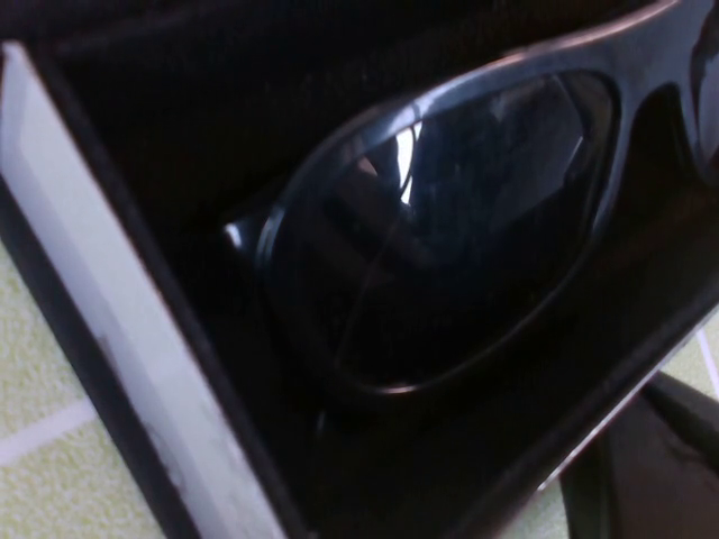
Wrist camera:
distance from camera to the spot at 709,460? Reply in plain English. I'd say 83 mm.
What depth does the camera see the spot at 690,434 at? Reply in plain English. Looks like 89 mm.
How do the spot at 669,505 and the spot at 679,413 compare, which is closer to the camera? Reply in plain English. The spot at 669,505 is closer to the camera.
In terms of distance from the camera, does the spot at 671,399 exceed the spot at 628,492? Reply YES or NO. YES.
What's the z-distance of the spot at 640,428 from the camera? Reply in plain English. I'd say 91 mm.
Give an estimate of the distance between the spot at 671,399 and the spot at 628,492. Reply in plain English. Best guess: 28 mm.
